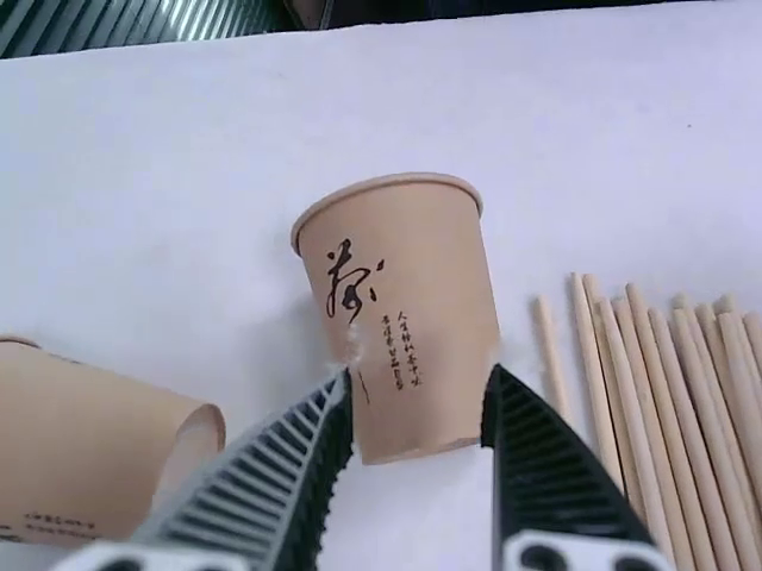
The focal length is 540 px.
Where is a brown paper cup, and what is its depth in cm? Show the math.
Location: (389, 246)
Edges: (376, 178), (440, 450)
Span in pixels = √((440 − 376)² + (450 − 178)²) = 279 px
Physical span ≈ 9.3 cm
Distance from the camera = focal length × physical span / span in pixels = 540 × 9.3 / 279 = 18.0 cm
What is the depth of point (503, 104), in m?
0.29
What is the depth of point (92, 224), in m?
0.30
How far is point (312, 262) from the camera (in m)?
0.20
